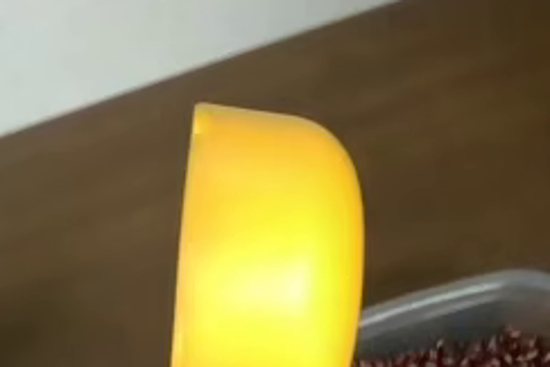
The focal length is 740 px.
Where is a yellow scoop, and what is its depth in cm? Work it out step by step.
Position in the image: (272, 229)
Opposite edges: (176, 329), (354, 342)
Size in pixels = sqrt((354 - 176)**2 + (342 - 329)**2) = 178 px
True size ~ 2.4 cm
Distance = focal length * true size / size in pixels = 740 * 2.4 / 178 = 10.0 cm
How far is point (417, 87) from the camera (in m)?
0.521
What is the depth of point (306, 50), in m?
0.567
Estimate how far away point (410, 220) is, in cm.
46.7
